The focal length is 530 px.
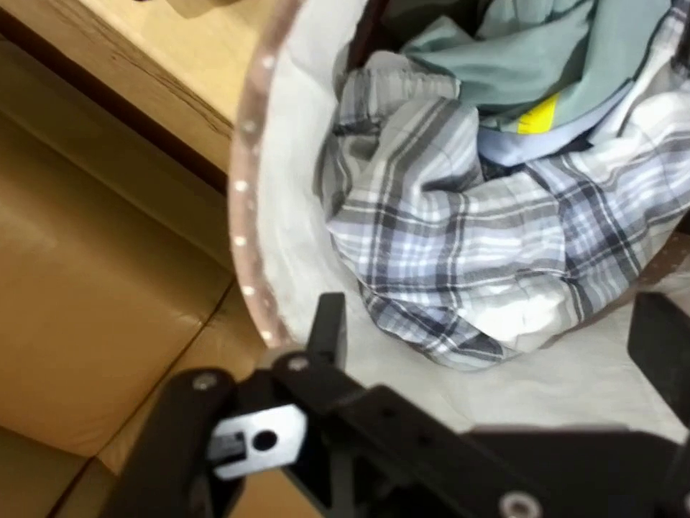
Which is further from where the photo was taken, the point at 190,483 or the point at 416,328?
the point at 416,328

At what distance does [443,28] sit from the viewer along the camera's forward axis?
0.33m

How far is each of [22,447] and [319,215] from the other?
3.294 ft

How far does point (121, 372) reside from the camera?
92.4 cm

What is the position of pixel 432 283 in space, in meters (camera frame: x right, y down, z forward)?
(0.055, 0.016, 0.326)

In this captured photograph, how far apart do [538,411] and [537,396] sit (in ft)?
0.05

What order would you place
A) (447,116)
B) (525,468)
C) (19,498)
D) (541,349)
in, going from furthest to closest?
(19,498) → (541,349) → (447,116) → (525,468)

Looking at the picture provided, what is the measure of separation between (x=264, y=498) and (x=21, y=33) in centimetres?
102.2

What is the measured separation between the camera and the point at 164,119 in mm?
1167

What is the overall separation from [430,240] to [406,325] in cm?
6.7

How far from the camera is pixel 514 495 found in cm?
6.8

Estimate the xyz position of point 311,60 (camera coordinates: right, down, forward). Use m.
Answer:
(-0.015, -0.093, 0.248)

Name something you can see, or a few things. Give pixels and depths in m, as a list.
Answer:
- grey-green cloth (540, 57): 0.299 m
- checkered shirt (476, 237): 0.314 m

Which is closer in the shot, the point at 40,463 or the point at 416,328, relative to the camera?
the point at 416,328

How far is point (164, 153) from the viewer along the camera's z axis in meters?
1.07

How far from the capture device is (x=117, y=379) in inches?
36.82

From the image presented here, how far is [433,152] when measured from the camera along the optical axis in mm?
295

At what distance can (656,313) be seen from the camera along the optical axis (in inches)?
5.39
